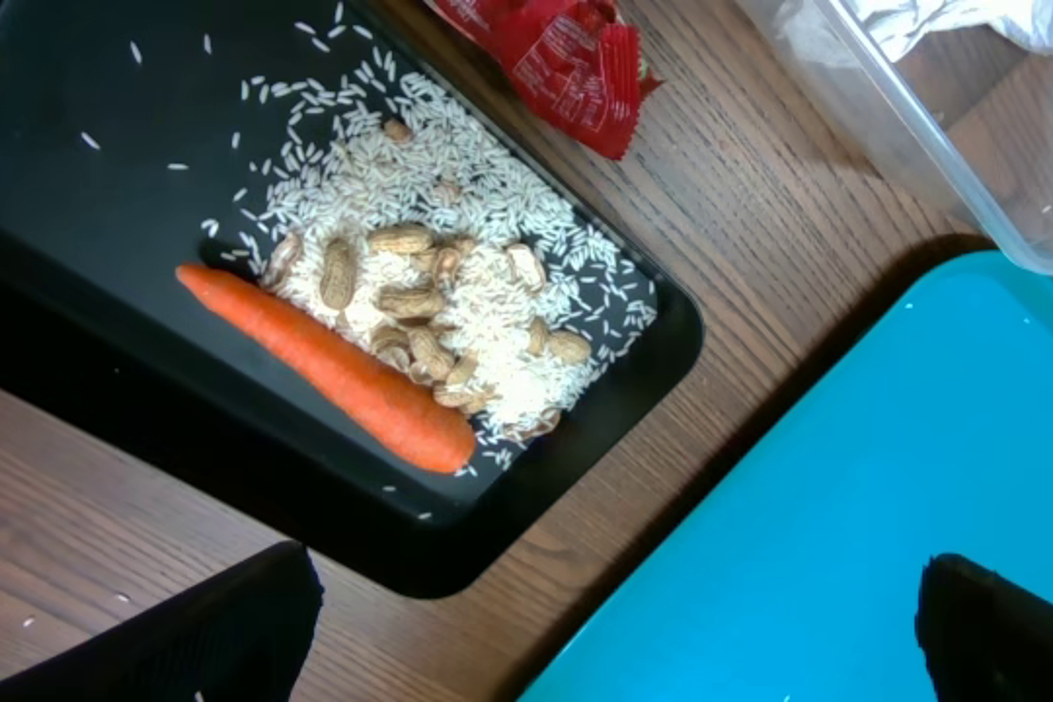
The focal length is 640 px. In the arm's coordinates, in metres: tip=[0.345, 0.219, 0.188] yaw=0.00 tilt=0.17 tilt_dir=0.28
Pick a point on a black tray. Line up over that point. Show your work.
Black tray: pixel (100, 359)
Spot straight below the gripper: (547, 254)
Error right in the picture ≈ -0.182 m
Error up in the picture ≈ -0.036 m
Picture right, in the arm's axes = (cos(yaw), sin(yaw)) = (cos(0.00), sin(0.00)) = (1.000, 0.000)
Picture up, in the arm's axes = (-sin(yaw), cos(yaw)) = (0.000, 1.000)
Move = error right × picture right + error up × picture up = -0.182 × (1.000, 0.000) + (-0.036) × (0.000, 1.000) = (-0.182, -0.036) m
Target = tip + move = (0.345, 0.219) + (-0.182, -0.036) = (0.163, 0.183) m
Length of the move = √((-0.182)² + (-0.036)²) = 0.186 m
Lined up already (within 0.02 m)? 0.186 ≥ 0.02, so no
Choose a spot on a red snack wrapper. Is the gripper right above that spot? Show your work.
Red snack wrapper: pixel (564, 45)
Spot straight below the gripper: (547, 254)
Error right in the picture ≈ 0.007 m
Error up in the picture ≈ 0.078 m
Picture right, in the arm's axes = (cos(yaw), sin(yaw)) = (cos(0.00), sin(0.00)) = (1.000, 0.000)
Picture up, in the arm's axes = (-sin(yaw), cos(yaw)) = (0.000, 1.000)
Move = error right × picture right + error up × picture up = 0.007 × (1.000, 0.000) + 0.078 × (0.000, 1.000) = (0.007, 0.078) m
Target = tip + move = (0.345, 0.219) + (0.007, 0.078) = (0.352, 0.297) m
Length of the move = √(0.007² + 0.078²) = 0.078 m
Lined up (within 0.02 m)? 0.078 ≥ 0.02, so no
